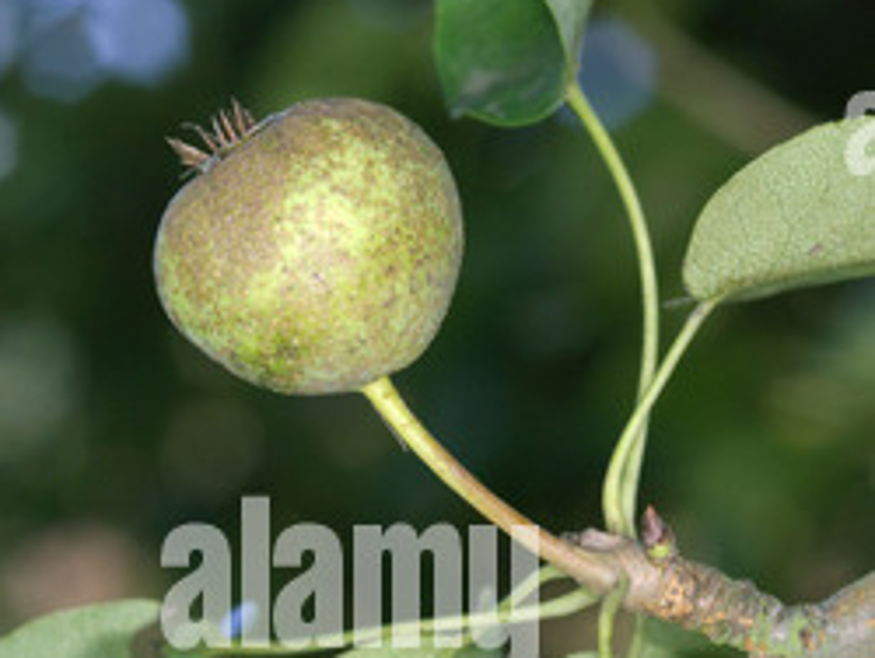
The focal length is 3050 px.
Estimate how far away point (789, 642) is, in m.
0.328
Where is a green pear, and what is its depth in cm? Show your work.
Position in the image: (313, 246)
Edges: (166, 306), (453, 187)
Size in the image = sqrt((453 - 166)^2 + (306 - 187)^2) = 311 px
Physical size ≈ 3.2 cm
Distance = focal length * physical size / size in the image = 3050 * 3.2 / 311 = 31.4 cm
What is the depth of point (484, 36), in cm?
35.4
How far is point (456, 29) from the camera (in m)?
0.354
